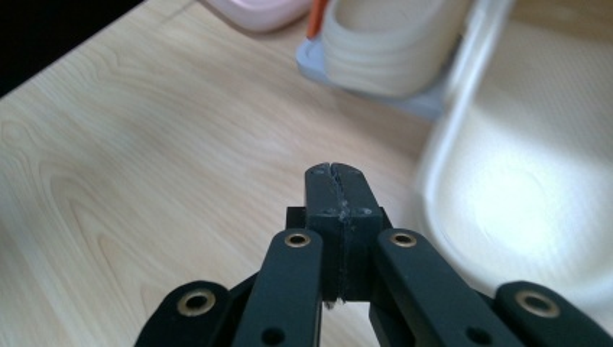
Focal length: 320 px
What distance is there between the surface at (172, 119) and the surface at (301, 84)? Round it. 12 cm.
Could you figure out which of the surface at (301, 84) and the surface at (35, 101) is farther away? The surface at (35, 101).
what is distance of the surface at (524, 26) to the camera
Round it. 19 cm.
